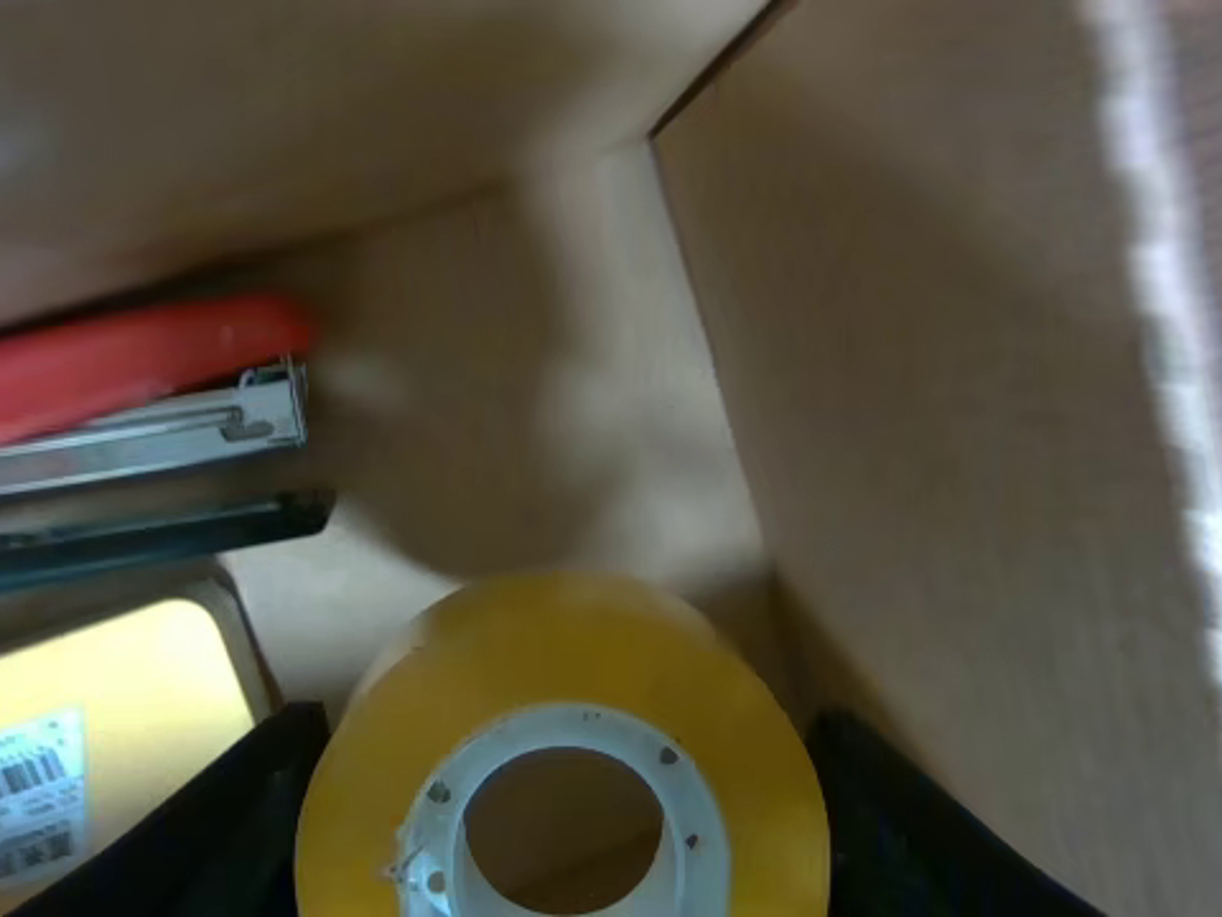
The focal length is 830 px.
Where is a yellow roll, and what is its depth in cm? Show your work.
Location: (556, 661)
Opposite edges: (332, 745), (800, 745)
Size in pixels = 800 - 332 = 468 px
Real size ≈ 4.5 cm
Distance = focal length * real size / size in pixels = 830 * 4.5 / 468 = 8.0 cm
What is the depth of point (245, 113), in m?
0.075
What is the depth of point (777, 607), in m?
0.161
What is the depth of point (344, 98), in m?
0.080
